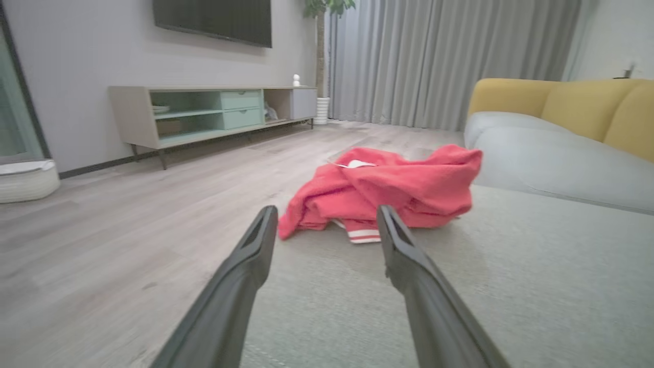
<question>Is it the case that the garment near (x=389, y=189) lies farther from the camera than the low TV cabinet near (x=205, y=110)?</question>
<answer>No.</answer>
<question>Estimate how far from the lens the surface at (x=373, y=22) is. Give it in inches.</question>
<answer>133.9 in.</answer>
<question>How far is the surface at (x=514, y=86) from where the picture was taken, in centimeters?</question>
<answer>231.6 cm.</answer>
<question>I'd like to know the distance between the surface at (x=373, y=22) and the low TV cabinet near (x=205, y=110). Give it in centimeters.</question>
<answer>278.3 cm.</answer>
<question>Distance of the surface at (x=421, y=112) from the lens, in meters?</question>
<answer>3.546 m.</answer>
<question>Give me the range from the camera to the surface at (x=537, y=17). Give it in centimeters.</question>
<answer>267.0 cm.</answer>
